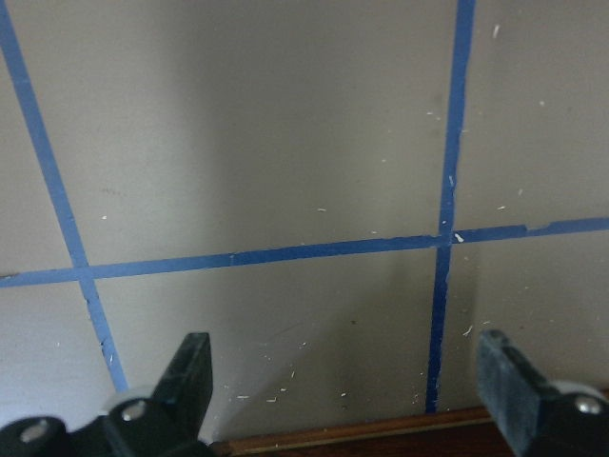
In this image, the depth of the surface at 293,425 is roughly 361mm.
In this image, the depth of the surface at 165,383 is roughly 111mm.
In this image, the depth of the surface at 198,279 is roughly 299mm.
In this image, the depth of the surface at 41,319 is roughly 306mm.
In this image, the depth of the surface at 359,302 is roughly 314mm.
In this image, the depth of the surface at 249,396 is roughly 346mm.
